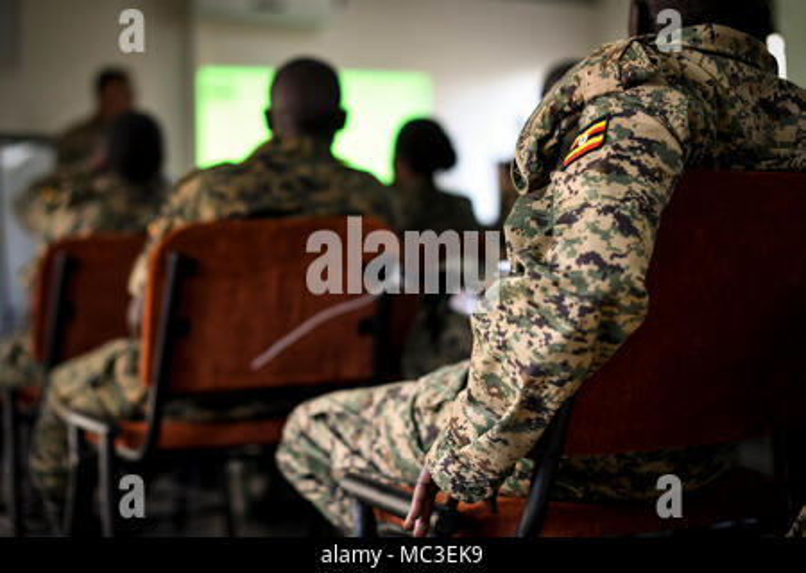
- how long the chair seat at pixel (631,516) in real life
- 0.52 metres
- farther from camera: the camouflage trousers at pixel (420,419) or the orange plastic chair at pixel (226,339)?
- the orange plastic chair
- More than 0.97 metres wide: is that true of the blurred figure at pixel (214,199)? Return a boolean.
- false
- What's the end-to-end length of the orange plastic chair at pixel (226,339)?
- 0.71 metres
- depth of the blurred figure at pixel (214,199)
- 2.65 metres
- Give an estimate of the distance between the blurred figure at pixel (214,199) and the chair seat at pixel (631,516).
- 1.10 metres
